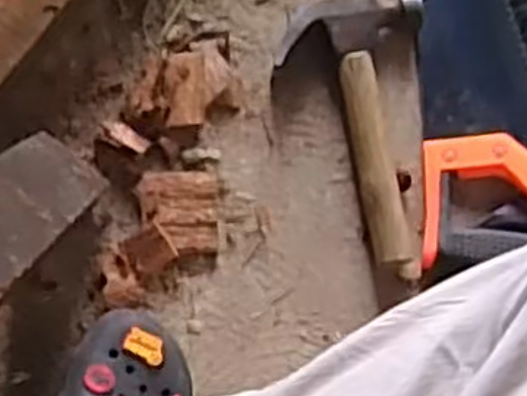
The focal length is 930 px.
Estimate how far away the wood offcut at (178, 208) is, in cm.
74.0
